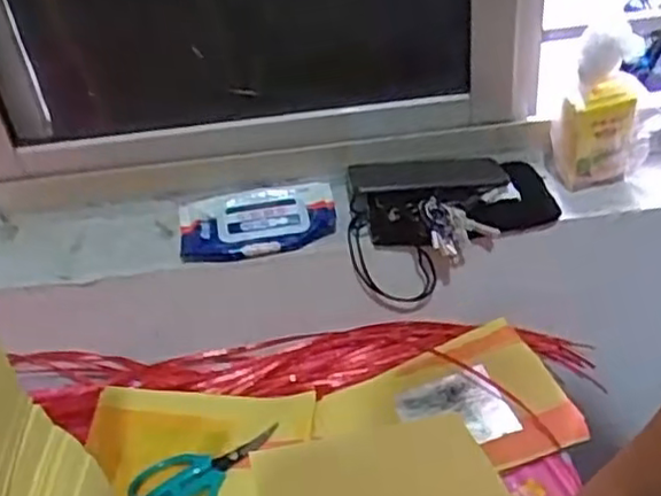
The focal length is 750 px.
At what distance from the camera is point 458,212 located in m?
0.773

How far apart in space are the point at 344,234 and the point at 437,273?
0.108 meters

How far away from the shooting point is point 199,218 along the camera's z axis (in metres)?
0.853

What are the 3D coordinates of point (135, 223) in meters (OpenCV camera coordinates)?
(-0.227, -0.029, 0.891)

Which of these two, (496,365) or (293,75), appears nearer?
(496,365)

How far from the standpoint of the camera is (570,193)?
0.808m

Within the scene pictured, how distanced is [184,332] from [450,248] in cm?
37.0

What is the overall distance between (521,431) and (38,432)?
46.4cm

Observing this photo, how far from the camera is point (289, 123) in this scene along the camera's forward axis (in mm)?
839

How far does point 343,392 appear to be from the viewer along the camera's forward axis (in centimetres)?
79.6

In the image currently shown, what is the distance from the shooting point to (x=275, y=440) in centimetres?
76.5

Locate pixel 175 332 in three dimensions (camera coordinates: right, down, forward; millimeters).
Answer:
(-192, 104, 938)

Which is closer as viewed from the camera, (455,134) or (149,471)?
(149,471)

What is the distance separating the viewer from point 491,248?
31.05 inches

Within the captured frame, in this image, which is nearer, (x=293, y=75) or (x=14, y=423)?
(x=14, y=423)

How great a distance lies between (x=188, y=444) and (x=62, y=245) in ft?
0.979

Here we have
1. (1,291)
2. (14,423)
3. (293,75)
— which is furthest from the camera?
(293,75)

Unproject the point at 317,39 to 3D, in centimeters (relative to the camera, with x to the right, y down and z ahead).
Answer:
(-1.9, -30.6, 111.3)

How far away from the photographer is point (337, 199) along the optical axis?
2.792ft

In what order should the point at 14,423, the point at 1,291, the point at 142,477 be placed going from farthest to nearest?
the point at 1,291
the point at 142,477
the point at 14,423

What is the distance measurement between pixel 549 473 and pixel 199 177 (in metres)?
0.485

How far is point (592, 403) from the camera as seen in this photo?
35.47 inches

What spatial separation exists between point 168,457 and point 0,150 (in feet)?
1.272
